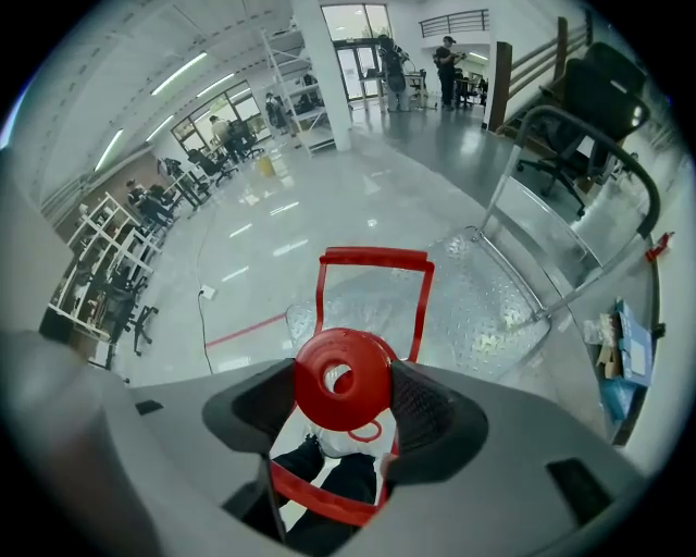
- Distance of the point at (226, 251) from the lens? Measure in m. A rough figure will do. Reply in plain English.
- In camera coordinates, the point at (226, 251) has a depth of 1.4 meters.
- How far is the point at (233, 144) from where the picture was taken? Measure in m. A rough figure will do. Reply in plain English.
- The distance from the camera to the point at (233, 144) is 2.9 meters.
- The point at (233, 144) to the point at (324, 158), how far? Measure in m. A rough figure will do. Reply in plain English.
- In the real scene, the point at (233, 144) and the point at (324, 158) are separated by 3.1 meters, point to point.
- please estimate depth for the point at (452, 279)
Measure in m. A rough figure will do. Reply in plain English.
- The camera is separated from the point at (452, 279) by 0.6 meters.
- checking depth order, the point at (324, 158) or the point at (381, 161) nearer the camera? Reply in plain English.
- Out of the point at (324, 158) and the point at (381, 161), closest to the camera is the point at (381, 161).
